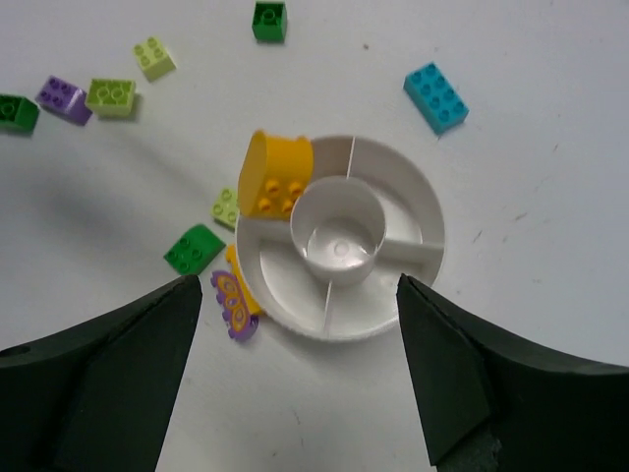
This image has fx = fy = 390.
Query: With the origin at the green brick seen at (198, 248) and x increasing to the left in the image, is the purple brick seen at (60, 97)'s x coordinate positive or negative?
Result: positive
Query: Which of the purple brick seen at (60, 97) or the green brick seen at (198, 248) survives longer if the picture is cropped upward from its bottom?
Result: the purple brick
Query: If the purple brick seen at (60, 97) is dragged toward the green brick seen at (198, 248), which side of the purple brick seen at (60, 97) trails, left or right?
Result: left
